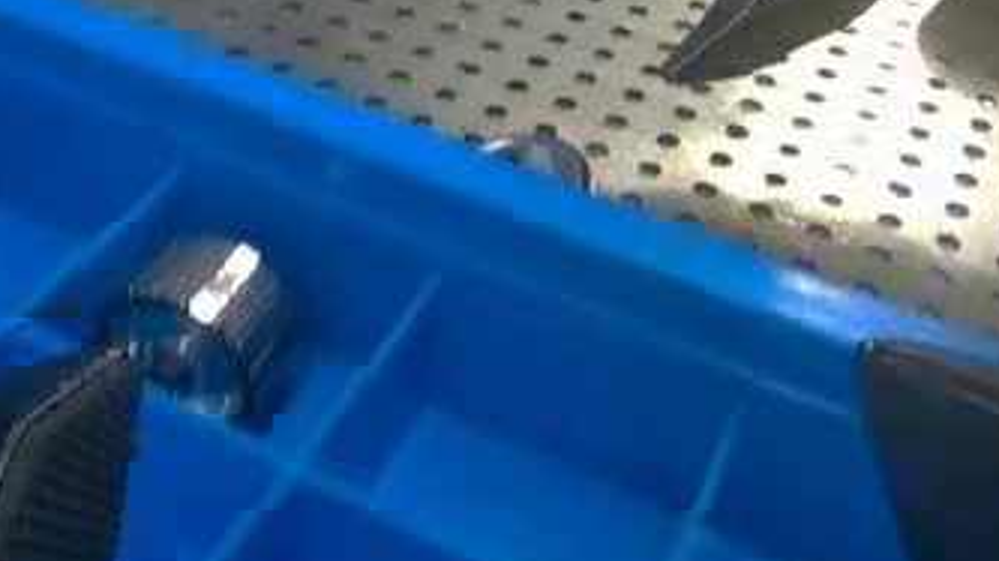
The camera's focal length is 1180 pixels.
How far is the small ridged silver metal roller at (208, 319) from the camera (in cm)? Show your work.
True size ~ 3.2 cm
Edges: (151, 265), (280, 386)
Apparent size = sqrt((280 - 151)**2 + (386 - 265)**2) = 177 px
Depth = focal length * true size / apparent size = 1180 * 3.2 / 177 = 21.3 cm
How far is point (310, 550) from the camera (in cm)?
18.3
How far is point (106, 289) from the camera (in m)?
0.211
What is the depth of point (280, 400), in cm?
21.9
